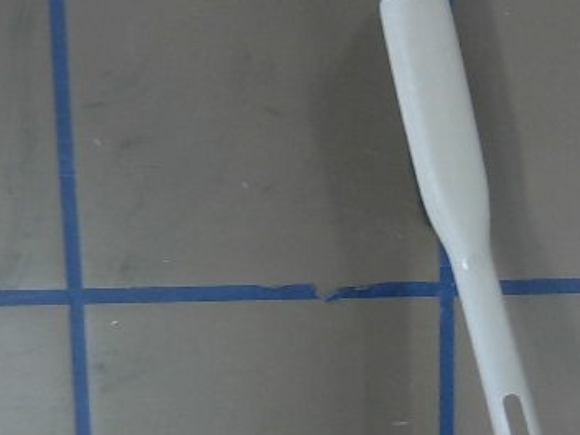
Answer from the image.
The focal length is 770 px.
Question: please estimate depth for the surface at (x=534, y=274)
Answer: 48.7 cm

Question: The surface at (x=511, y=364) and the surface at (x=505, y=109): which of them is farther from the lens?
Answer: The surface at (x=505, y=109)

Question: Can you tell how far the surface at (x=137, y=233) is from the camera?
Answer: 48.5 cm

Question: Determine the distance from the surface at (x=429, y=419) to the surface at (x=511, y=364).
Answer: 10.0 cm

